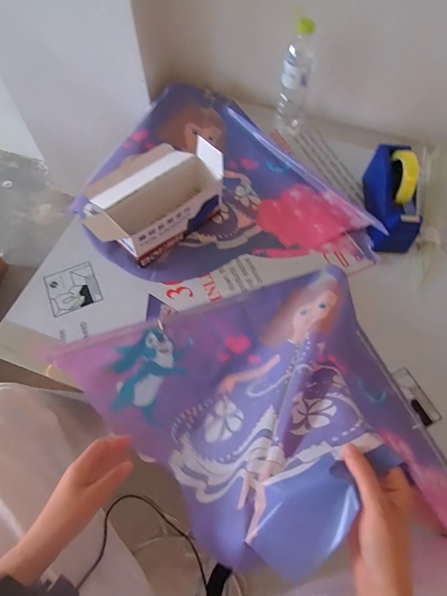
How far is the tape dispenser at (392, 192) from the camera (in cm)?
69.1
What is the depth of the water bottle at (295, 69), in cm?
76.8
